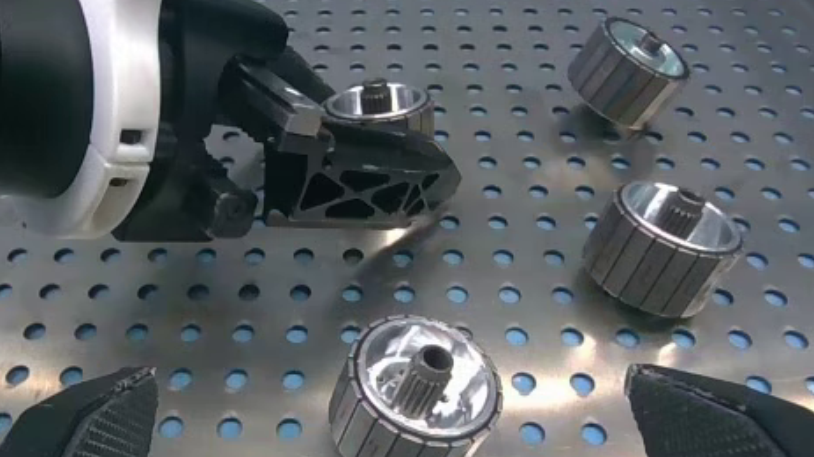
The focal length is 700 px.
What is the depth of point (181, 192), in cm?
17.2
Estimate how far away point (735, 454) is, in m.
0.078
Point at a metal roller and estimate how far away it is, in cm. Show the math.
Location: (417, 394)
Opposite edges: (343, 370), (483, 440)
Span in the image = √((483 - 343)² + (440 - 370)²) = 157 px
Real span ≈ 3.8 cm
Distance from the camera = focal length · real span / span in the image = 700 · 3.8 / 157 = 16.9 cm
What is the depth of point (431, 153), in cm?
21.8
